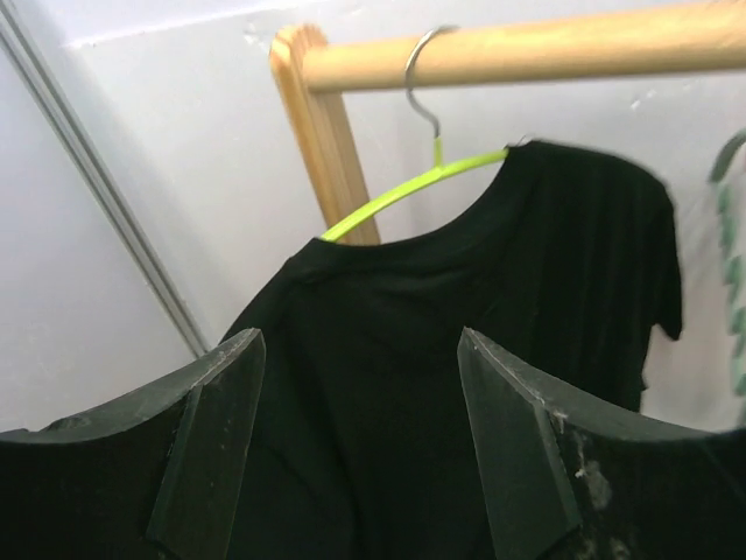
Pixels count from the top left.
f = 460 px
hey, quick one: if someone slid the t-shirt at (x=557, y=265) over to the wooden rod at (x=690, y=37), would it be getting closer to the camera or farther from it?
closer

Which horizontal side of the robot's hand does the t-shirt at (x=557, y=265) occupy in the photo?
right

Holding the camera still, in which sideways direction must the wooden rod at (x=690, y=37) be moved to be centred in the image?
left

